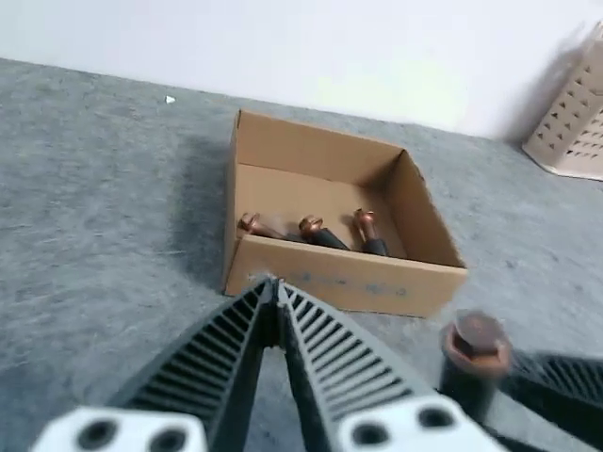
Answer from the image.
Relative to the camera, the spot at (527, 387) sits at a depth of 0.148 metres.
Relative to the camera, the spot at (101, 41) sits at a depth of 0.396 metres.
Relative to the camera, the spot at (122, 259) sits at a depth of 0.261 metres.
